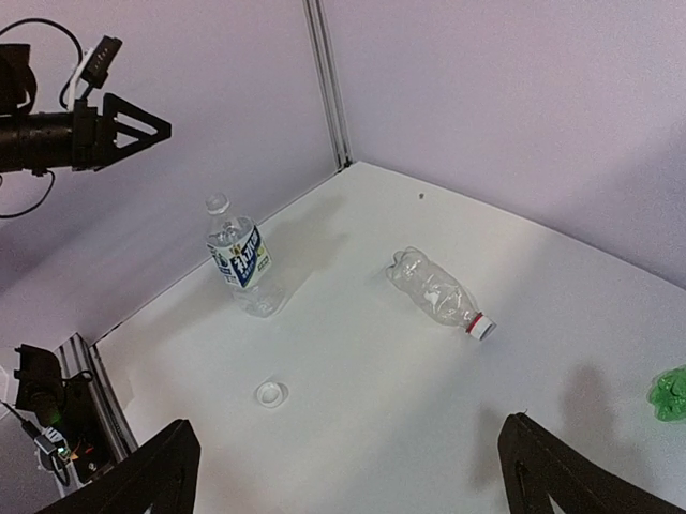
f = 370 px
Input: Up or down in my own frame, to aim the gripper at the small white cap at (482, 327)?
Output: down
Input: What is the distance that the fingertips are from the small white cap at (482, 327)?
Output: ~14.9 inches
